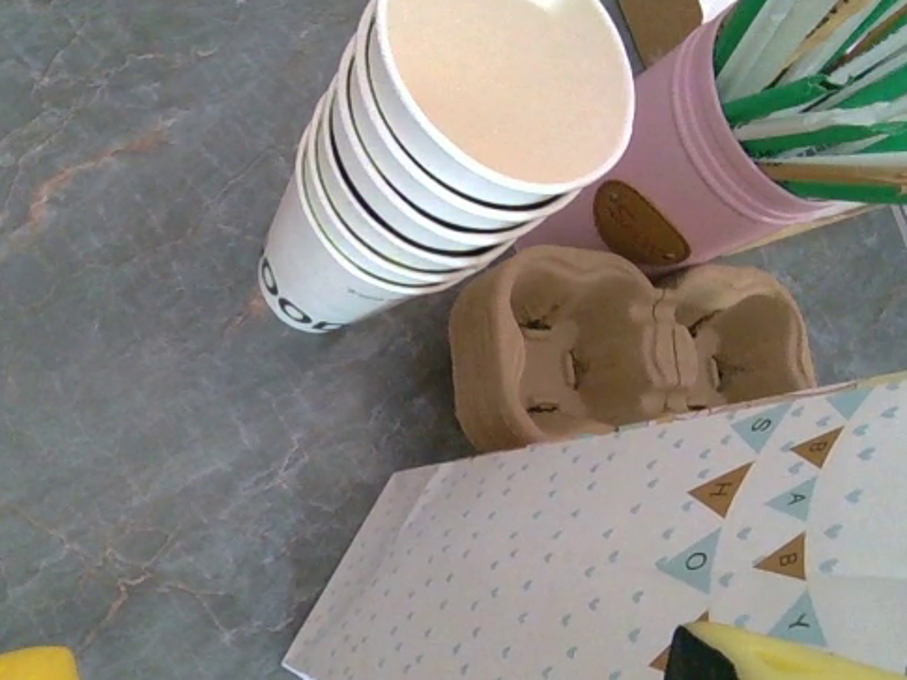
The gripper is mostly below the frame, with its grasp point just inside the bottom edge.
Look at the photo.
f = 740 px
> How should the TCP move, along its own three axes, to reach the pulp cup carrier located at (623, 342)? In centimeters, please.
Using the gripper's own axes, the move from the fingertips to the pulp cup carrier located at (623, 342) is 13.0 cm right, 7.1 cm down and 28.6 cm forward.
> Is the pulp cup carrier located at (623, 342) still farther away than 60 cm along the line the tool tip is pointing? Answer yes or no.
no
